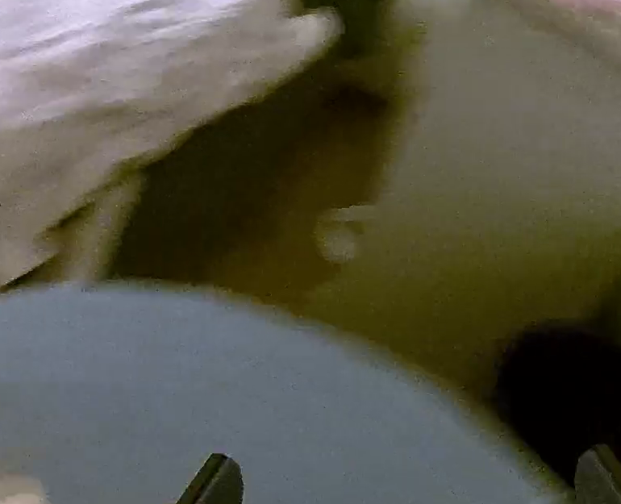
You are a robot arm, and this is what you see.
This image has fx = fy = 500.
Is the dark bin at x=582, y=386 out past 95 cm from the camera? Nope
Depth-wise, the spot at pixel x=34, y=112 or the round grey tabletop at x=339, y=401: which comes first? The round grey tabletop at x=339, y=401
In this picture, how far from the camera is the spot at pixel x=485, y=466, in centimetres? 24.4 cm
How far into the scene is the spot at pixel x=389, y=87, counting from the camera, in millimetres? 1703 mm
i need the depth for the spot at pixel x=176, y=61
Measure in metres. 0.653 m
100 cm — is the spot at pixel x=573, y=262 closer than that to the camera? Yep
